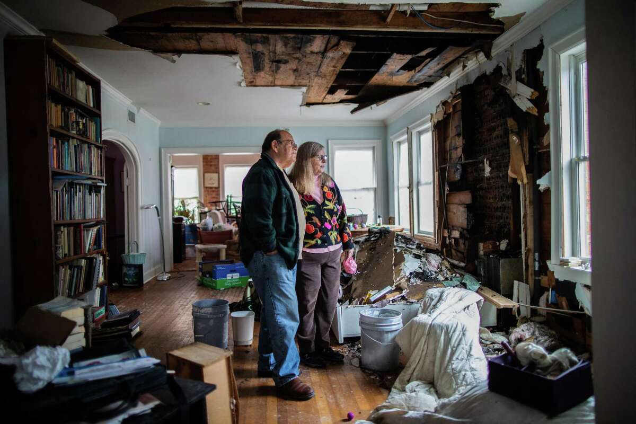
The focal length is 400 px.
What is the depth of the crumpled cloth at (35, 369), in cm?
119.7
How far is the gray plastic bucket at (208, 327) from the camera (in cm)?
297.3
